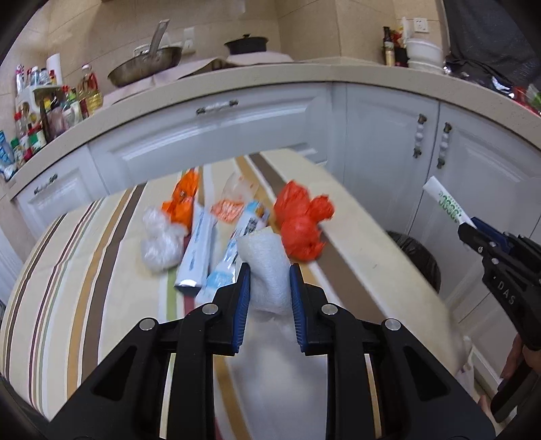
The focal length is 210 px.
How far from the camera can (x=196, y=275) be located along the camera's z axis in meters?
0.183

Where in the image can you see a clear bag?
[158, 240]

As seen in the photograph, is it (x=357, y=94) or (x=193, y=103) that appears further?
(x=357, y=94)

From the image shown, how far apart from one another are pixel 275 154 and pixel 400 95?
0.383m

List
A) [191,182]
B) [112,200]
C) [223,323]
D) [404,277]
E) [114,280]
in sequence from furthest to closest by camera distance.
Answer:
1. [112,200]
2. [191,182]
3. [114,280]
4. [404,277]
5. [223,323]

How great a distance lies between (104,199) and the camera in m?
0.410

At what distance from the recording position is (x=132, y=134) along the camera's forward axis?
44.0 cm

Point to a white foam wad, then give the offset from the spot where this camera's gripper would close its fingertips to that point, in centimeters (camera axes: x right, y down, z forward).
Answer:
[266,260], offset (-0.2, -1.1, -1.4)

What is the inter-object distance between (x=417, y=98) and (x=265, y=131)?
0.462 m

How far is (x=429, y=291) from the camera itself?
15.4cm

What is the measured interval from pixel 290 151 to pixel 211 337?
45.4cm

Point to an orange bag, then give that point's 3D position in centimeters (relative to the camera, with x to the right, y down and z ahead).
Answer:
(300, 223), at (2.8, 0.4, 19.9)

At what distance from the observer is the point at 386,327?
64mm

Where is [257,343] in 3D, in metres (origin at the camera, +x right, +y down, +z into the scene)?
(-0.011, 0.101, 0.148)

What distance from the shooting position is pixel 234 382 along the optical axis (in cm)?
12.1

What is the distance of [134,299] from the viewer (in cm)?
18.6

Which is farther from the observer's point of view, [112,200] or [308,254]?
[112,200]

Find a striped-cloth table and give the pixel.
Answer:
[85,271]

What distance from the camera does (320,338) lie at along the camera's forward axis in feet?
0.216

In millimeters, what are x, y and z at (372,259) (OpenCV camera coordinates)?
(107, 42, 200)

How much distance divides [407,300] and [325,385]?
0.352 feet
